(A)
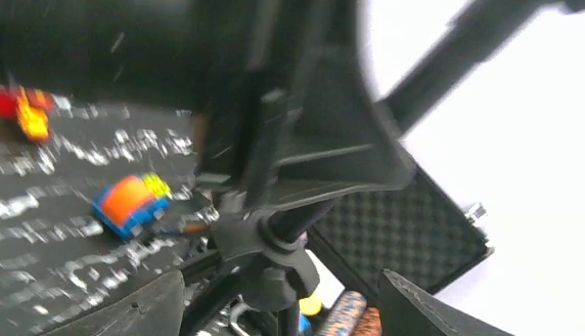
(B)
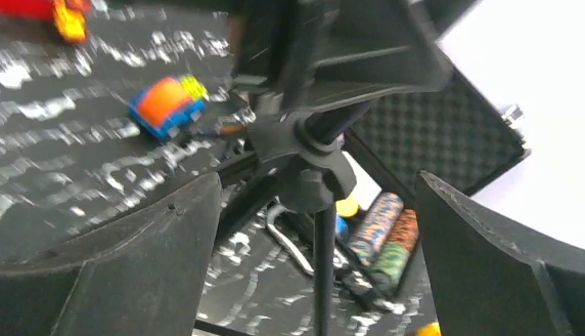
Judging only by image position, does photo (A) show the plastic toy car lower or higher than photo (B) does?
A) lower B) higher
A)
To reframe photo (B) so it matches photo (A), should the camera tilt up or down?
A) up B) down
A)
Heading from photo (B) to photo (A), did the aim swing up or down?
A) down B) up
B)
